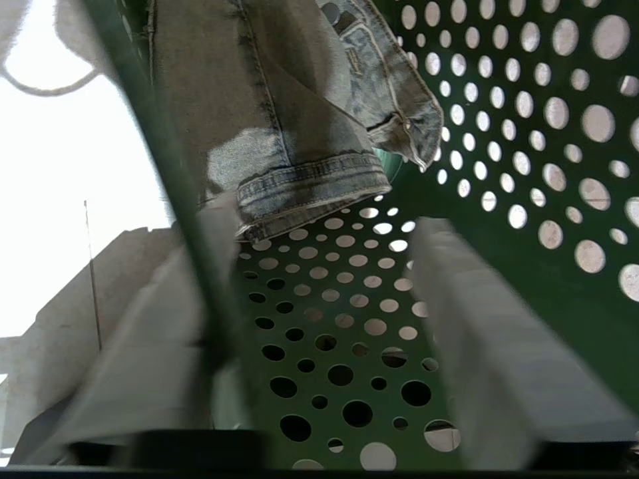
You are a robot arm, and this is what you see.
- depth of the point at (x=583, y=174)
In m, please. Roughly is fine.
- approx. 0.21 m
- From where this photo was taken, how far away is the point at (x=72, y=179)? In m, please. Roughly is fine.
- approx. 0.33 m
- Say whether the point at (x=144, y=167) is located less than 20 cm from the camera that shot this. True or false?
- false
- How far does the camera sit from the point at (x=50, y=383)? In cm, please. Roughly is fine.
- approx. 41 cm
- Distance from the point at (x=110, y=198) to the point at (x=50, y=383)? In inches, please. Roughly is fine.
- approx. 8 in
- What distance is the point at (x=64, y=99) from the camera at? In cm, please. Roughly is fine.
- approx. 30 cm
